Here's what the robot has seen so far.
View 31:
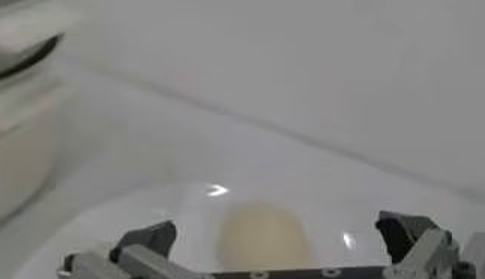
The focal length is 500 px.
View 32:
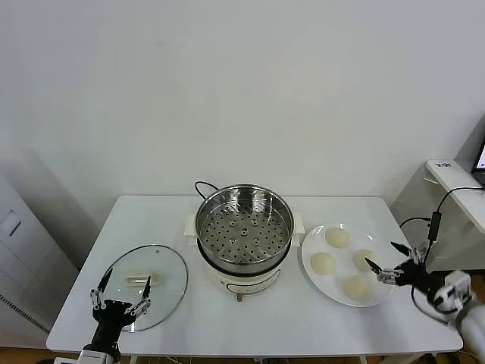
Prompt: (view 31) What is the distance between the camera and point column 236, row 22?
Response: 600 mm

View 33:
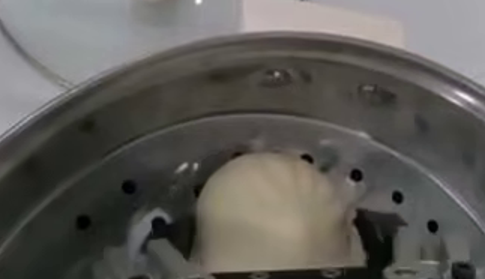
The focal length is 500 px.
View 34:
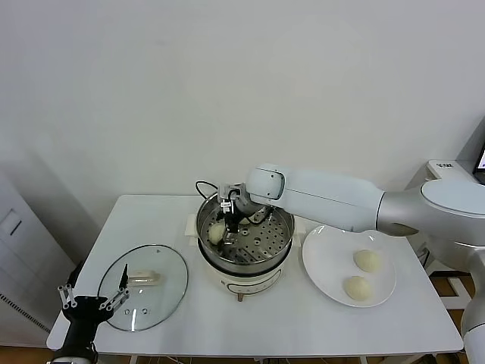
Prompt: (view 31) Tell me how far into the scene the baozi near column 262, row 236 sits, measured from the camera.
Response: 439 mm

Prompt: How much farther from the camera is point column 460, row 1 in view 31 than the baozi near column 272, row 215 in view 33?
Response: 263 mm

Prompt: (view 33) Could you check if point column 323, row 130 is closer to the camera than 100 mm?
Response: Nope

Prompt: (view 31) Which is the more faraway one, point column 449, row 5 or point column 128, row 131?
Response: Point column 128, row 131

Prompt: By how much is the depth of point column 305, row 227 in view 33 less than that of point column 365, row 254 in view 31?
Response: 251 mm

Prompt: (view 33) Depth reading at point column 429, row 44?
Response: 469 mm

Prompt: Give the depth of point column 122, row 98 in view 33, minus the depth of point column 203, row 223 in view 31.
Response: -233 mm

